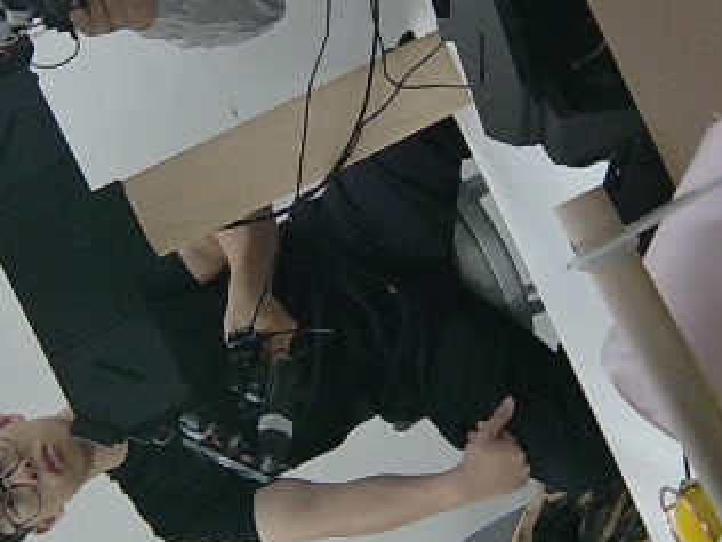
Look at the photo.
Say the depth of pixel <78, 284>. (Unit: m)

About 1.137 m

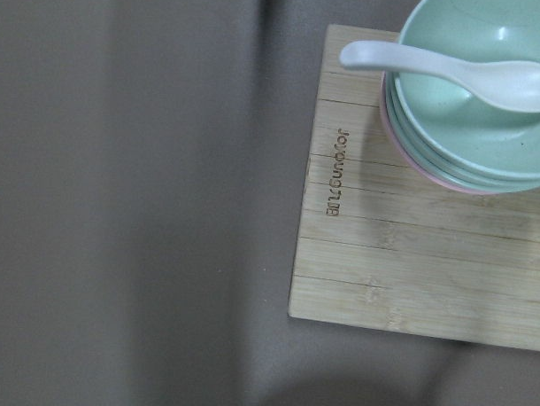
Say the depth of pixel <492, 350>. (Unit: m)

About 0.333 m

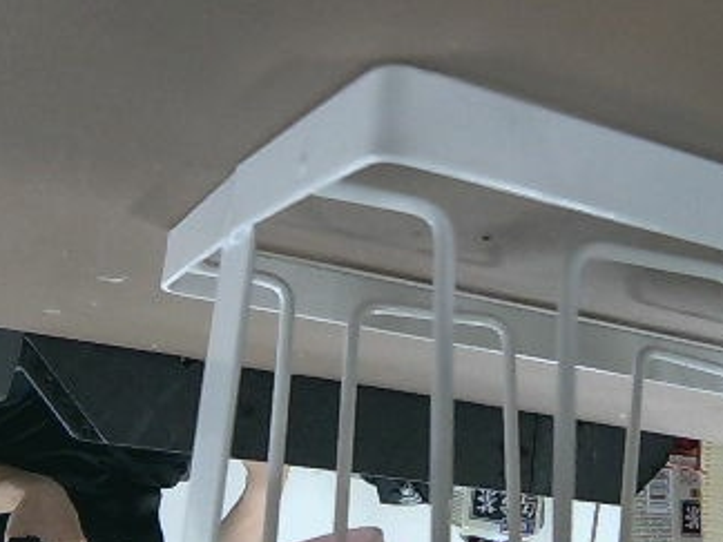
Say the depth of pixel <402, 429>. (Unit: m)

About 0.566 m

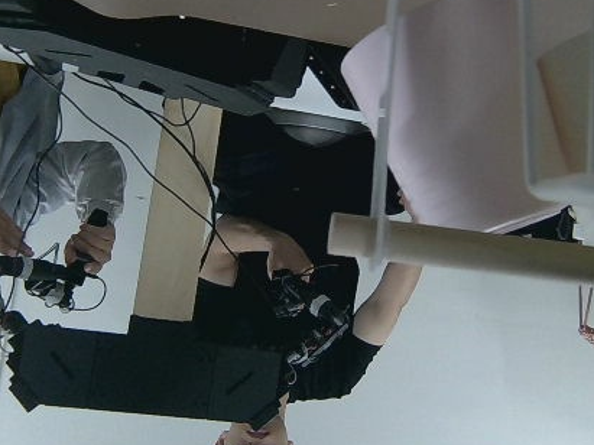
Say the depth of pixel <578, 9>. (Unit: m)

About 0.412 m

